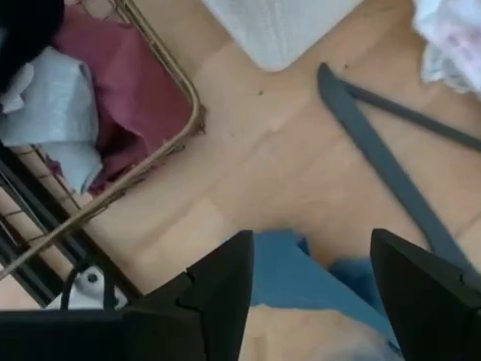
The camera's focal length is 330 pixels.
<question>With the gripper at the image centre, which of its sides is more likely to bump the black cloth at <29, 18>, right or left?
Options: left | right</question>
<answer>left</answer>
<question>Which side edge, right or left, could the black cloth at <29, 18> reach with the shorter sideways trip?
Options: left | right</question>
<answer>left</answer>
